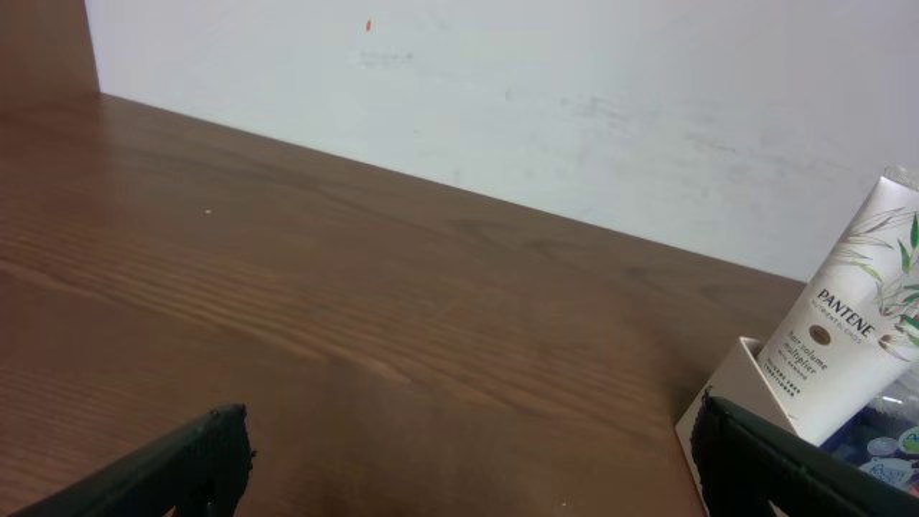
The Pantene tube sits 228mm from the camera.
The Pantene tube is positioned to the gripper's right.
